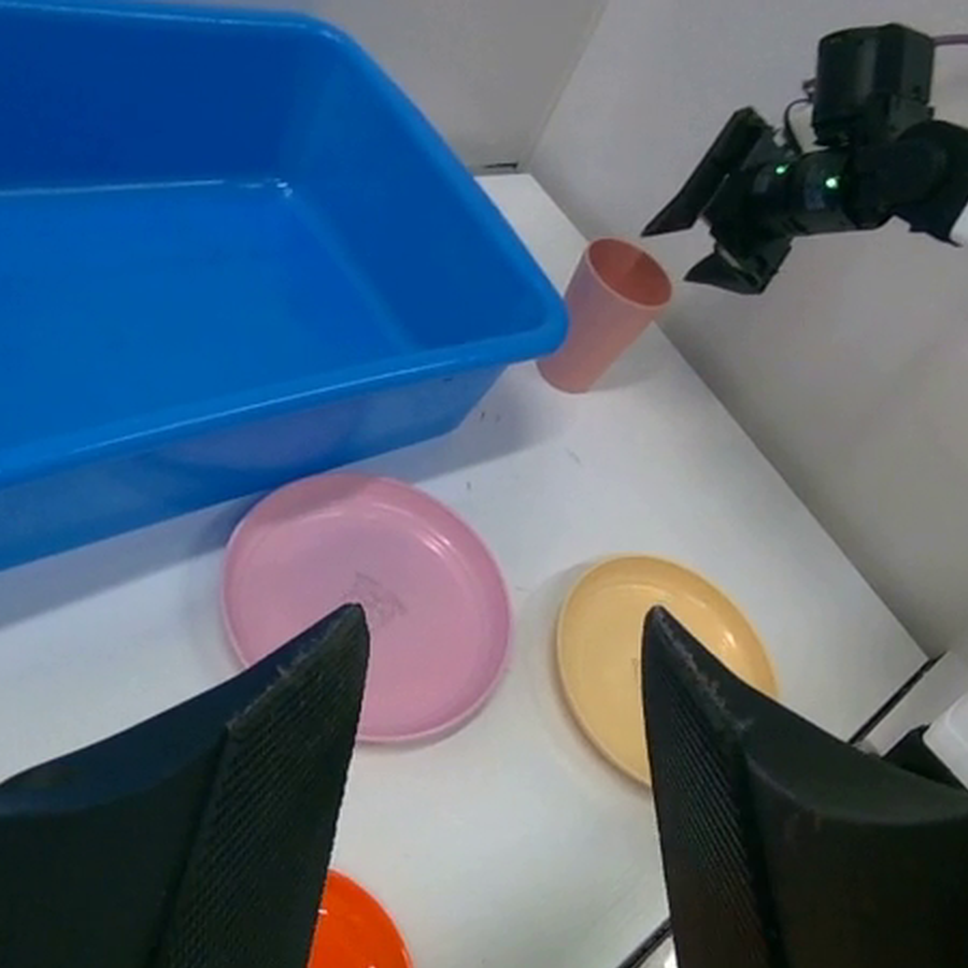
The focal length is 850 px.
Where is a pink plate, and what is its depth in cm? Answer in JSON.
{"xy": [334, 538], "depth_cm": 59.0}
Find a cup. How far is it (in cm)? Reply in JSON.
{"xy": [616, 295], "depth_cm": 70.6}
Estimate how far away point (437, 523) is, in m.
0.626
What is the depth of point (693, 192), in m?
0.633
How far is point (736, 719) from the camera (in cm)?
9.3
